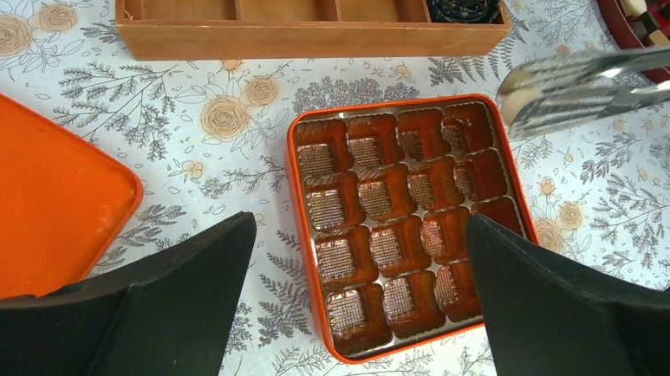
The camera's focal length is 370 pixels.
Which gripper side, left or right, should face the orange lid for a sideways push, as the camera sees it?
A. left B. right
A
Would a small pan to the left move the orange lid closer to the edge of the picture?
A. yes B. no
B
